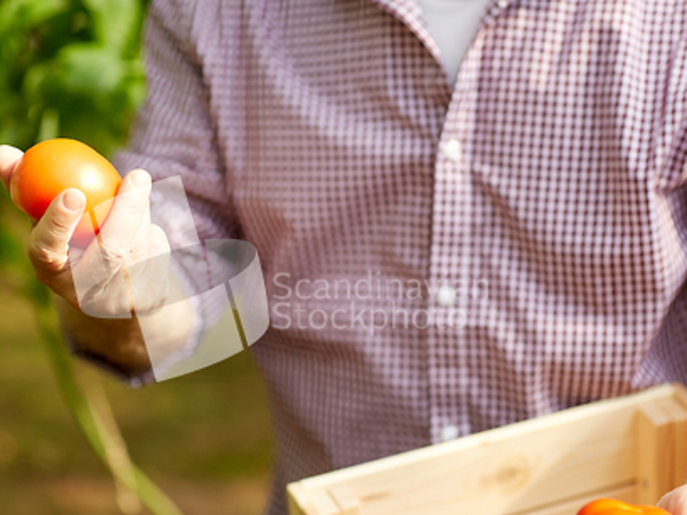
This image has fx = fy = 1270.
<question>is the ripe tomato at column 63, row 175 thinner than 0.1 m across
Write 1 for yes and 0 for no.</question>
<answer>1</answer>
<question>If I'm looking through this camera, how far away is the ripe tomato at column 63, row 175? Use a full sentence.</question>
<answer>The camera sees the ripe tomato at column 63, row 175 at a depth of 0.811 m.</answer>
